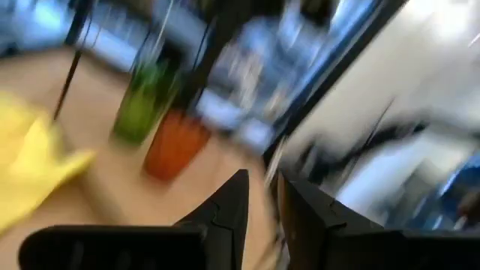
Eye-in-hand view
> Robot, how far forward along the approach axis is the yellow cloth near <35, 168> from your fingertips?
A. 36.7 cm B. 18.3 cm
B.
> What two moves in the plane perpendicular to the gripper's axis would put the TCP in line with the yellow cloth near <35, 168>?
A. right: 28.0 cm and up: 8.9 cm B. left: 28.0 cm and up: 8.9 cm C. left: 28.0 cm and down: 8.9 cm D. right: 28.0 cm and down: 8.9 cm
C.
